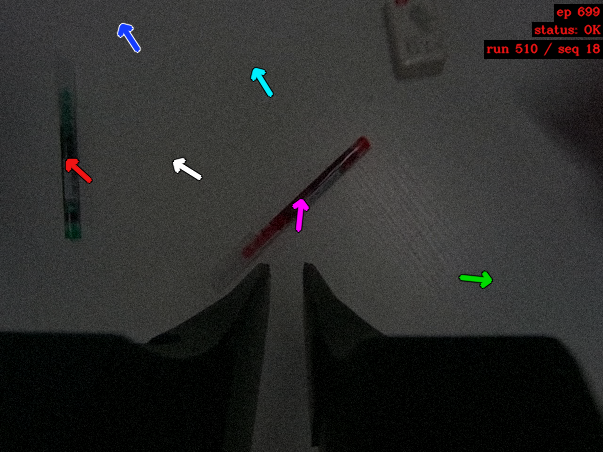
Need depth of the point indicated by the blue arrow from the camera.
0.285 meters

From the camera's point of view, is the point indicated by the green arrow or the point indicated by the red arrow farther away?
the point indicated by the red arrow

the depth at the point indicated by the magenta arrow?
0.247 meters

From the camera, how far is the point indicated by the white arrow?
0.268 meters

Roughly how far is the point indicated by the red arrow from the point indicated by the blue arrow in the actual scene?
0.114 meters

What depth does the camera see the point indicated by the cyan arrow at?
0.267 meters

